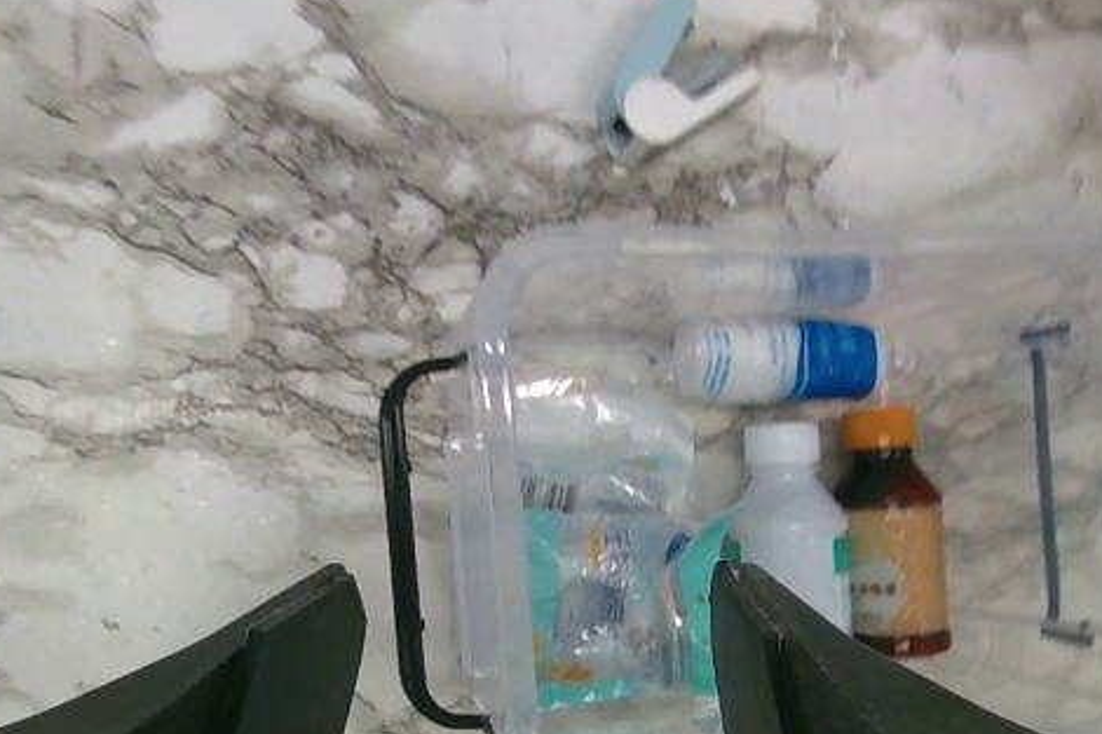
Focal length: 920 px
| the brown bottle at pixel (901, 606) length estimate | 9.9cm. |
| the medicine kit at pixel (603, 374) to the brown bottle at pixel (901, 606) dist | 14.8cm. |
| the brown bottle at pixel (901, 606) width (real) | 3.6cm. |
